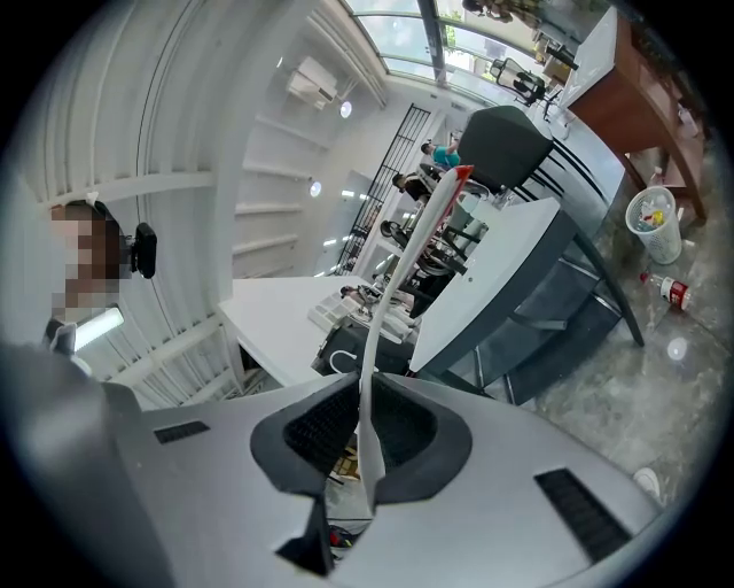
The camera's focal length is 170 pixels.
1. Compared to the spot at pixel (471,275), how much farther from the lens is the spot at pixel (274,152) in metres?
Roughly 3.39 metres.
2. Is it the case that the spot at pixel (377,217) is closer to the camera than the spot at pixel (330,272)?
Yes.
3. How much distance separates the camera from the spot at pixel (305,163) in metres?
Maybe 5.22 metres.
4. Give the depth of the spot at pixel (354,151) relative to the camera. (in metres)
I'd say 5.28 metres.
